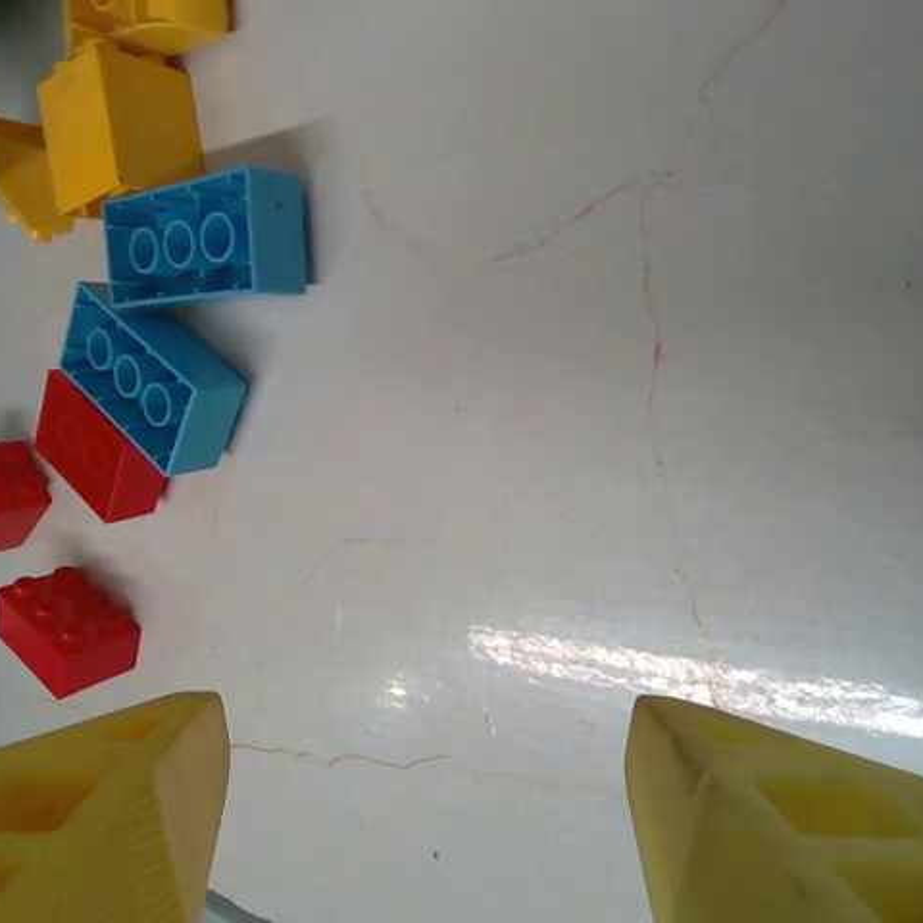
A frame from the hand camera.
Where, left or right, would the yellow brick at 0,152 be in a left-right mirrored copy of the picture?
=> right
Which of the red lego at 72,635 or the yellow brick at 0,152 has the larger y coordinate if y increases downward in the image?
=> the red lego
